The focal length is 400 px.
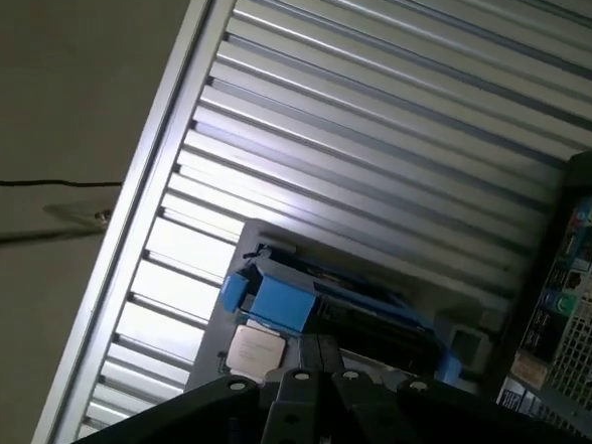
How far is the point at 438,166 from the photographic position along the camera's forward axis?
0.341 metres

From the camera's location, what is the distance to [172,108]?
34.4cm

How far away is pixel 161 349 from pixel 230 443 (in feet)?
0.849

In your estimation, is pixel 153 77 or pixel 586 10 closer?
pixel 586 10

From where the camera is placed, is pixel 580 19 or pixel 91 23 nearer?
pixel 580 19

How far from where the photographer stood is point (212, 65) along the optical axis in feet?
1.114

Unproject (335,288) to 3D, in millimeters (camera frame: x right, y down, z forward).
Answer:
(21, 36, 215)

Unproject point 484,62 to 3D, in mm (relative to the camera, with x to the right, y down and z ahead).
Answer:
(160, -135, 341)

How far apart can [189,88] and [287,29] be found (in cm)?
9.6

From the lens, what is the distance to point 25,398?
111.6cm

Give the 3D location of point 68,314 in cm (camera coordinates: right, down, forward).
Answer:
(-64.8, 26.4, 110.9)

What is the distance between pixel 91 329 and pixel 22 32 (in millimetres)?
1171

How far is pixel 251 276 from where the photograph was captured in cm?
18.8

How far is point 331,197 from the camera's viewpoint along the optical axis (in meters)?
0.341

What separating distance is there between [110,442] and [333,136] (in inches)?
11.52

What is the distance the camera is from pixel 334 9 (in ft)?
1.116

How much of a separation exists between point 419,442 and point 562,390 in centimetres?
25.7

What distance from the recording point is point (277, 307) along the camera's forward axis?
184 millimetres

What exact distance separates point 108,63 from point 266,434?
4.130ft

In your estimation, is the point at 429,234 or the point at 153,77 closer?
the point at 429,234

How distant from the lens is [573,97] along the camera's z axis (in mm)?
341
